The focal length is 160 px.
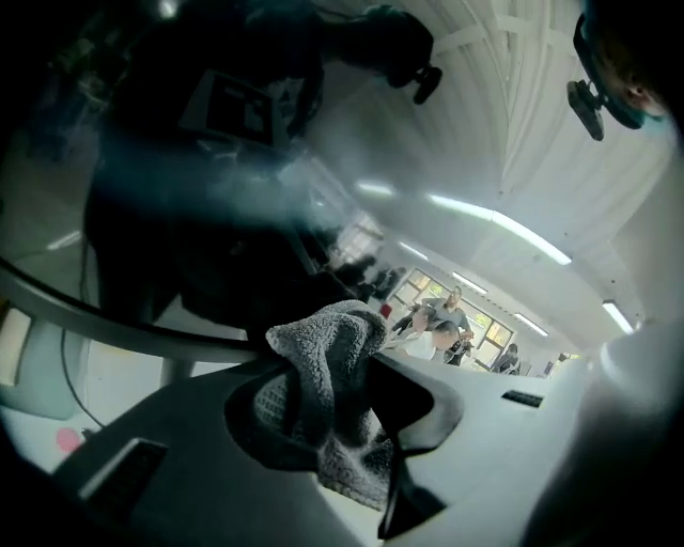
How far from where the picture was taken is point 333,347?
90 millimetres

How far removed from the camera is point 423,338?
1255mm

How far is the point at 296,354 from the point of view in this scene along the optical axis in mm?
80

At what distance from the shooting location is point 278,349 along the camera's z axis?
80 millimetres

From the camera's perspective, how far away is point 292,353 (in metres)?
0.080

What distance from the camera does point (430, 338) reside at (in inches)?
50.24

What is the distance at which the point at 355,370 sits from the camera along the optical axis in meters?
0.089

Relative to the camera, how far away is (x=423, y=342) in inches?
48.85
